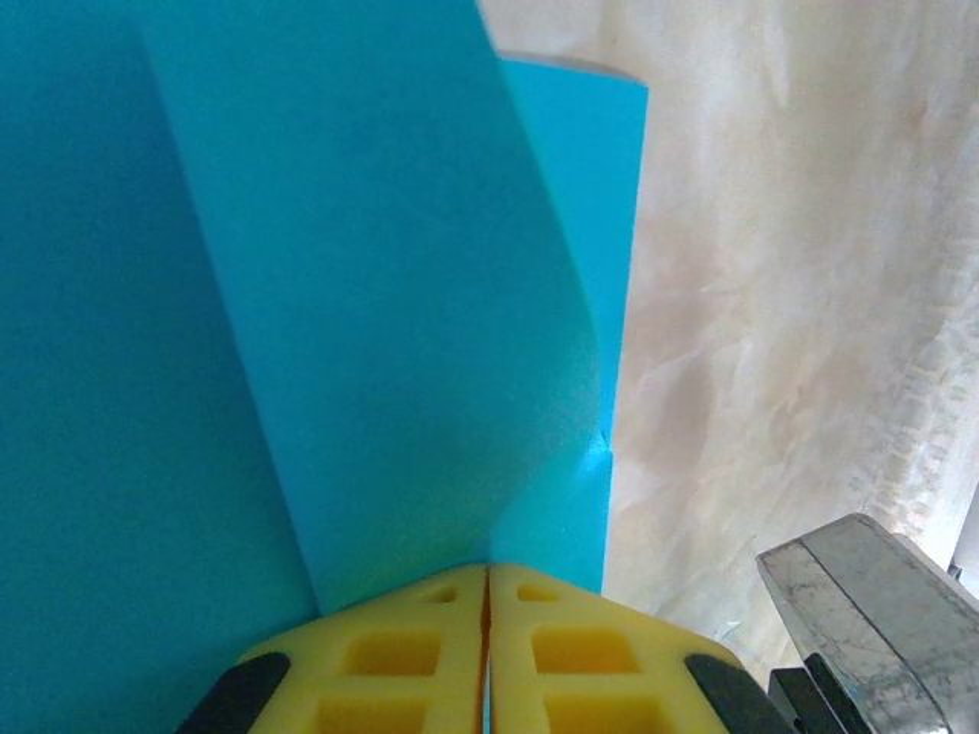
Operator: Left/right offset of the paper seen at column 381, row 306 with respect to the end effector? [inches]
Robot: Close to 0.5 inches to the left.
